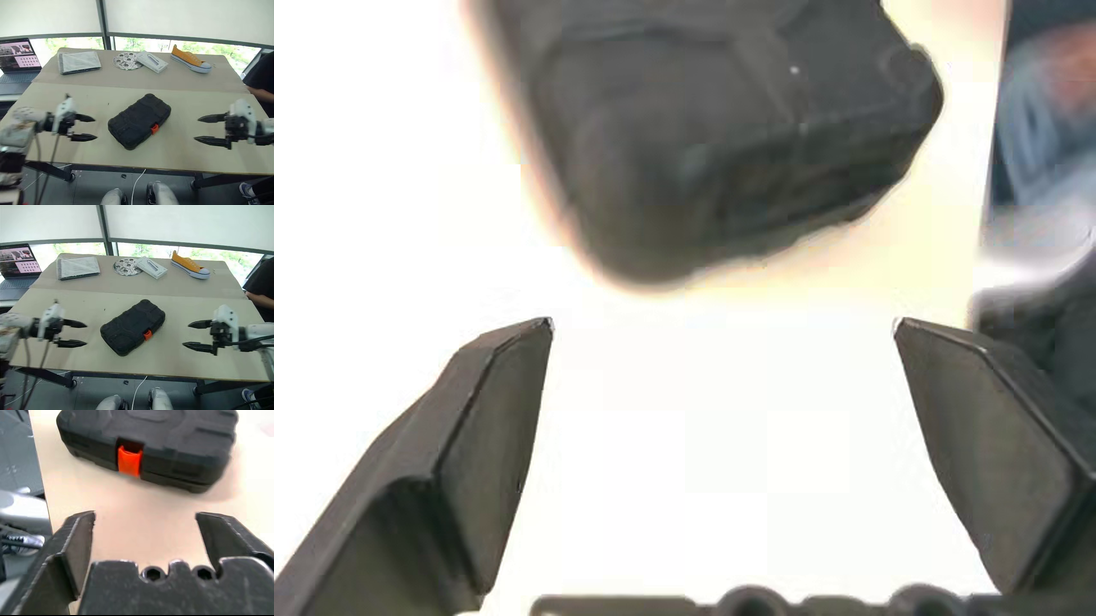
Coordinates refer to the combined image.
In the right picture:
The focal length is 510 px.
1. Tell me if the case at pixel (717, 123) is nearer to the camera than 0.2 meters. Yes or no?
Yes.
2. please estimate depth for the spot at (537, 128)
17.3 centimeters.
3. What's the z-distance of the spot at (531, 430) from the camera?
9.1 centimeters.
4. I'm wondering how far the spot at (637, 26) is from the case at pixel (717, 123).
5.0 centimeters.
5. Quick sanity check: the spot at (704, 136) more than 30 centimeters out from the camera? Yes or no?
No.
